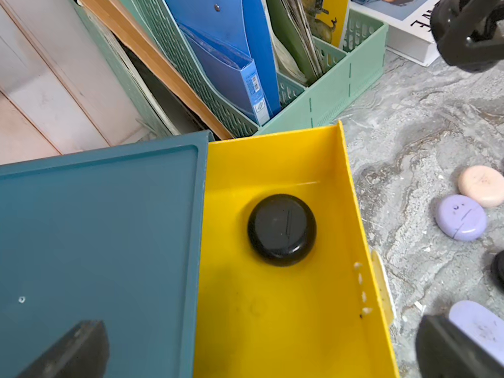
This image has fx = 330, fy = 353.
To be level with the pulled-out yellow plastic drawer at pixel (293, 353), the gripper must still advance 5.8cm.
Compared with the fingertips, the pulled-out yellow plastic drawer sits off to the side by 1.9cm right.
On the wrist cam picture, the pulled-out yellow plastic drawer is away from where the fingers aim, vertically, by 10.3cm down.
